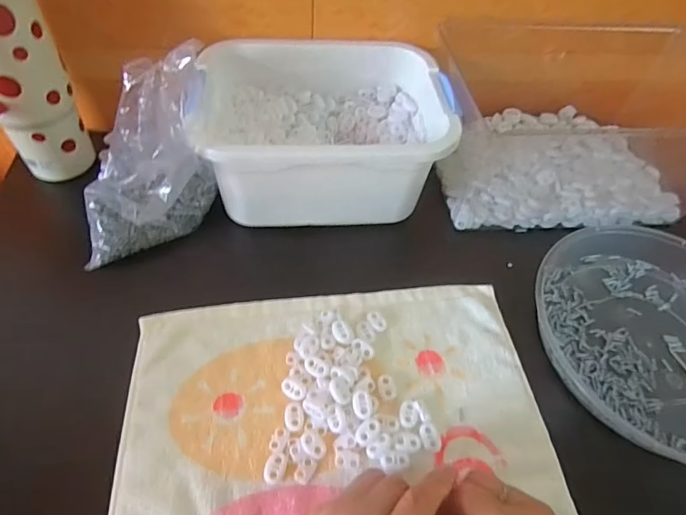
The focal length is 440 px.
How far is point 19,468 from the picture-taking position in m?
0.381

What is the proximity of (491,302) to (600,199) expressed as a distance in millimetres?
194

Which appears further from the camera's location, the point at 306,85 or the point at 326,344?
the point at 306,85

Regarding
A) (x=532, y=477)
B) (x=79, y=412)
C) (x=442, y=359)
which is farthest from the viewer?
(x=79, y=412)

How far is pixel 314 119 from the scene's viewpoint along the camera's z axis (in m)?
0.517

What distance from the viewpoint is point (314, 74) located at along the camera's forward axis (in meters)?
0.520

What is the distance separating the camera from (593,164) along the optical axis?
54.6cm

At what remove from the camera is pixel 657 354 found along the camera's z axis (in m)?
0.422

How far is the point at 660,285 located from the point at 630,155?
18.7cm

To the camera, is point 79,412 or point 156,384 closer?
point 156,384

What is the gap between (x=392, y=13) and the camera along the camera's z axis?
19.05 inches

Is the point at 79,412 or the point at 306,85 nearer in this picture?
the point at 79,412

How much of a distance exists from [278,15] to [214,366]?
371 millimetres

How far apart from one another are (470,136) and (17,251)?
54.6cm

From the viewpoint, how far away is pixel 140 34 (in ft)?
1.670

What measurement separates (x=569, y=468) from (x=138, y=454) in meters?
1.375

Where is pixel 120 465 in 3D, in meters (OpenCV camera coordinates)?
(-0.165, 0.154, 0.328)

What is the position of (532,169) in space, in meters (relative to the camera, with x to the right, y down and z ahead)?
(0.228, -0.106, 0.536)

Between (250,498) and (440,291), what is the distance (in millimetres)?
250

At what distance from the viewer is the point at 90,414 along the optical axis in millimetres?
453

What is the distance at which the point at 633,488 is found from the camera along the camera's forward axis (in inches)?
49.26

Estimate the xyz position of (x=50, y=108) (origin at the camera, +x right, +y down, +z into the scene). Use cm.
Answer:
(-29.2, -14.9, 43.5)

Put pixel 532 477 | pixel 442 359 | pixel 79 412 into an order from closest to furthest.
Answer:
pixel 532 477 < pixel 442 359 < pixel 79 412
